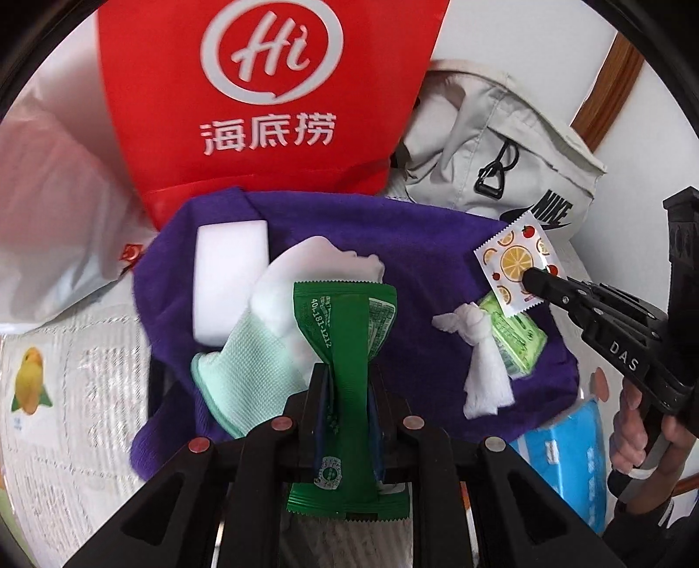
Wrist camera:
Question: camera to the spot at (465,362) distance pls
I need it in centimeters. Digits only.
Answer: 19.6

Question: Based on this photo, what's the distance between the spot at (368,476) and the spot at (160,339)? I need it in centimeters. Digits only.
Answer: 12.9

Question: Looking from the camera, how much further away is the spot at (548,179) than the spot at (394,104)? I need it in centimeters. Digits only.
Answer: 4.4

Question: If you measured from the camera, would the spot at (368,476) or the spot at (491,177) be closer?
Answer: spot at (368,476)

